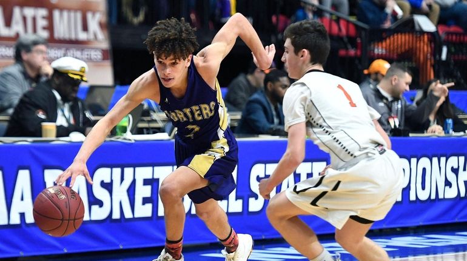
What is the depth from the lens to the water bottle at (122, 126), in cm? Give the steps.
Opposite edges: (125, 116), (121, 136)
Real size across the view ≈ 19.9 cm
Size in pixels = √((125 - 121)² + (136 - 116)²) = 20 px
Focal length ≈ 1350 px
Depth = focal length · real size / size in pixels = 1350 · 19.9 / 20 = 1343.2 cm
